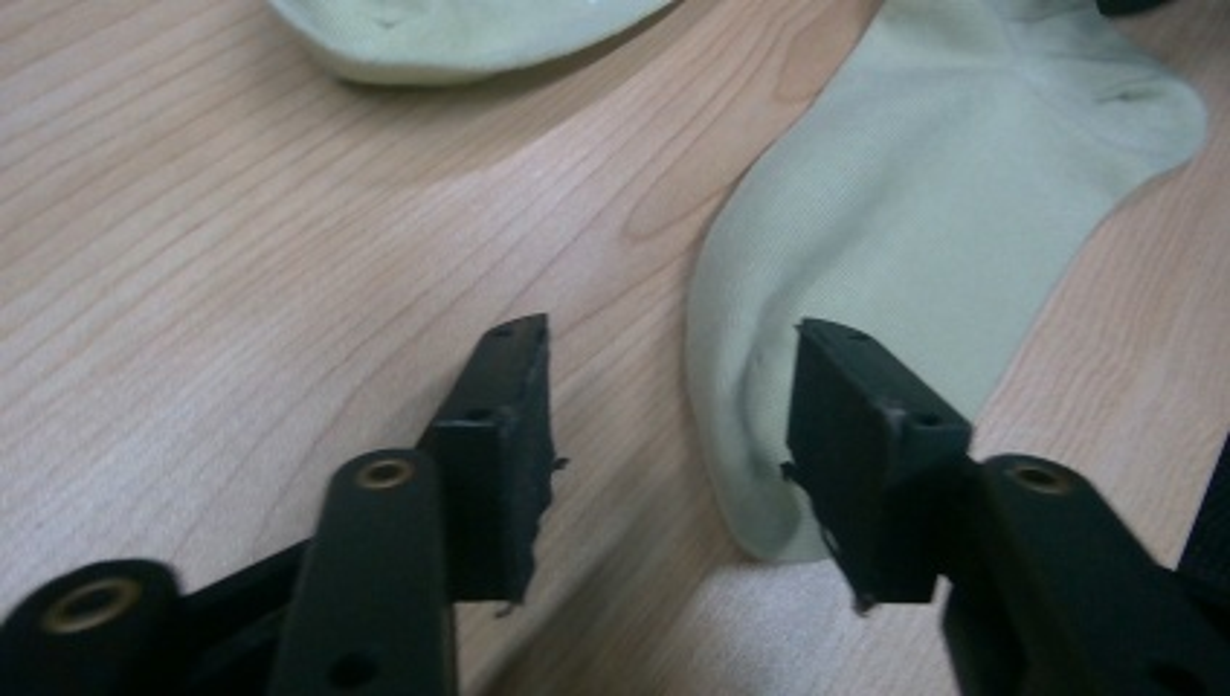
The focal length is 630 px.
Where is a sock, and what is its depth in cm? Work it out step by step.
Pixel: (906, 218)
Edge pixels: (768, 151), (1011, 353)
Size in pixels = sqrt((1011 - 768)^2 + (353 - 151)^2) = 316 px
Actual size: about 7.0 cm
Depth = focal length * actual size / size in pixels = 630 * 7.0 / 316 = 14.0 cm
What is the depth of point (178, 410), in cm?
10.5
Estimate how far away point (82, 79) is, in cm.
12.5
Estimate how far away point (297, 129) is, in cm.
12.9
